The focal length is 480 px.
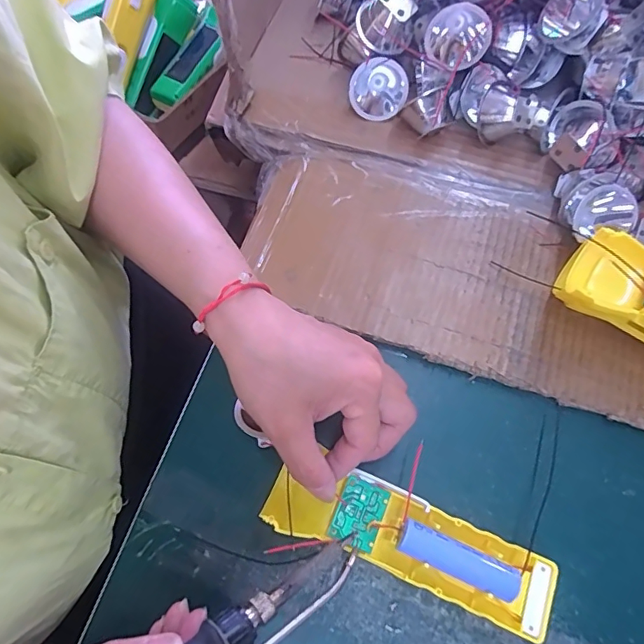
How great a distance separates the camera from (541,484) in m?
0.299

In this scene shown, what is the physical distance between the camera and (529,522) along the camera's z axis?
0.953 ft

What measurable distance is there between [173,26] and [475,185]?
1.410 feet

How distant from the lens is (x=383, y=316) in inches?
13.20

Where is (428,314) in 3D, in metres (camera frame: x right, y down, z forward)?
(0.073, -0.005, 0.335)

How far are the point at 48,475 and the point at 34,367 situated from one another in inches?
2.15

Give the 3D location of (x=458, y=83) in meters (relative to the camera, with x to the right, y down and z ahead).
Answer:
(0.104, -0.182, 0.378)

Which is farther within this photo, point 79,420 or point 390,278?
point 390,278

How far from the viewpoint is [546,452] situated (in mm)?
306

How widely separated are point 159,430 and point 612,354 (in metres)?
0.346

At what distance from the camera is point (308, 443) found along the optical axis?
245mm

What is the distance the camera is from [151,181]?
0.272 m

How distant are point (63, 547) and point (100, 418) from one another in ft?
0.220

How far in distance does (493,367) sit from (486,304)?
0.151ft

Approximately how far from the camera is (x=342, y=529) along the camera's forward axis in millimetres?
263

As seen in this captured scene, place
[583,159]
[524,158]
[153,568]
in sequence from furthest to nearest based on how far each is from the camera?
[524,158] → [583,159] → [153,568]

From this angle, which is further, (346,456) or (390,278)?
(390,278)

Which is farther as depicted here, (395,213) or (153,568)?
(395,213)

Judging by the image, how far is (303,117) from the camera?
1.297 ft

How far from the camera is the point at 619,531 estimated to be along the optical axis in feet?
0.947

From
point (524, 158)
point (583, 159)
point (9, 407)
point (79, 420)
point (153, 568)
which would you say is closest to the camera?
point (9, 407)

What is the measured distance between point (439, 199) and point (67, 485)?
0.311m

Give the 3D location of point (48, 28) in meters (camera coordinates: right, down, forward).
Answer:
(-0.141, -0.151, 0.250)
